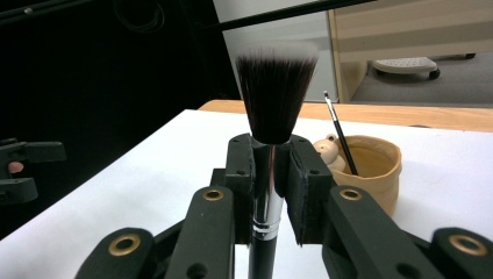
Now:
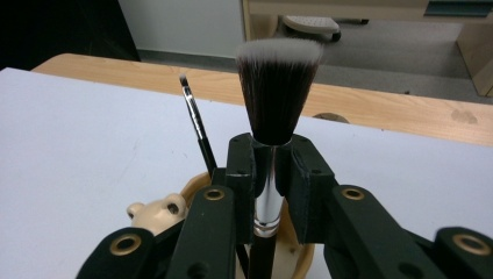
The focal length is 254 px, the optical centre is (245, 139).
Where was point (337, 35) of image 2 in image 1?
[436, 72]
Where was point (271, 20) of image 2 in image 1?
[360, 66]
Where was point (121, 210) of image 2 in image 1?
hidden
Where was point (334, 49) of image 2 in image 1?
[432, 86]
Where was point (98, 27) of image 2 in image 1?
[216, 84]
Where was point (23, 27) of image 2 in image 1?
[171, 89]
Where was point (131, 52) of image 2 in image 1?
hidden
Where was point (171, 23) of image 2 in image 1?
hidden
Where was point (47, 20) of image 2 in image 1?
[185, 83]
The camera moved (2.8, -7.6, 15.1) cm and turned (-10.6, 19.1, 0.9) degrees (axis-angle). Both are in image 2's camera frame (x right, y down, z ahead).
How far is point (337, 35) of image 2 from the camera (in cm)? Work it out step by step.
Match in image 1: (436, 72)
Lens distortion: small
With the camera's turn undone = (436, 72) rotated by (10.6, -19.1, -0.9) degrees = (333, 32)
Disparity in x = 333 - 337 = -4 px, too small to triangulate
Estimated depth ~ 165.3 cm
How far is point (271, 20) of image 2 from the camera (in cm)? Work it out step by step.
Match in image 1: (360, 66)
Lens distortion: small
With the camera's turn undone = (360, 66) rotated by (10.6, -19.1, -0.9) degrees = (271, 19)
Disparity in y = 19 - 20 = -1 px, too small to triangulate
Estimated depth ~ 168.6 cm
